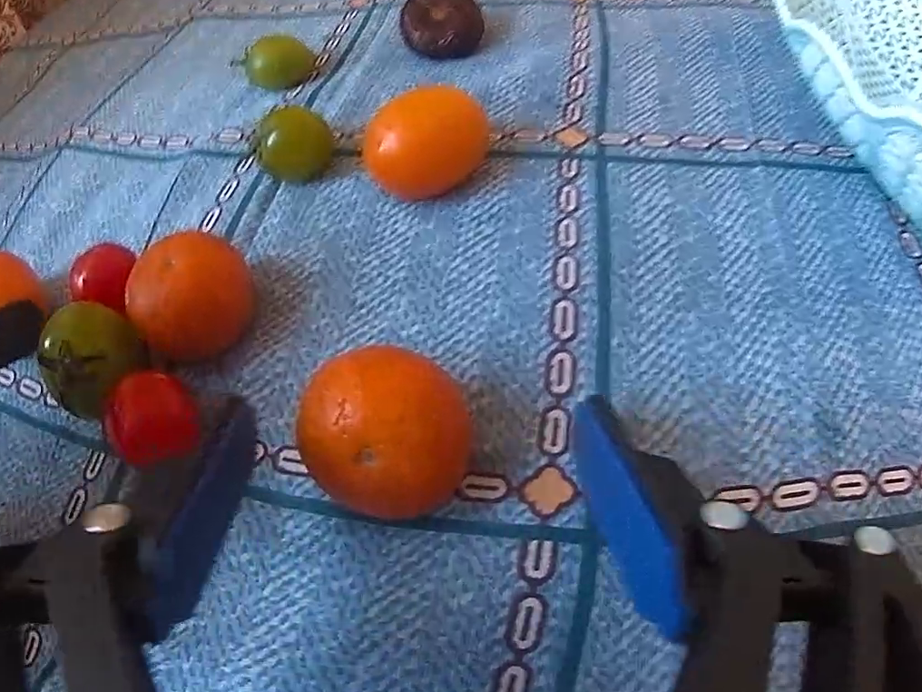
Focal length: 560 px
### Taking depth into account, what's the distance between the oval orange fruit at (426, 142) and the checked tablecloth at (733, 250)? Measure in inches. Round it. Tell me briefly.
Estimated: 4 inches.

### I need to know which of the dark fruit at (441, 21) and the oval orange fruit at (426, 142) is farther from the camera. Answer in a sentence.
I'd go with the dark fruit.

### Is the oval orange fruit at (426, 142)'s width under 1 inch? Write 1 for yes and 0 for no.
0

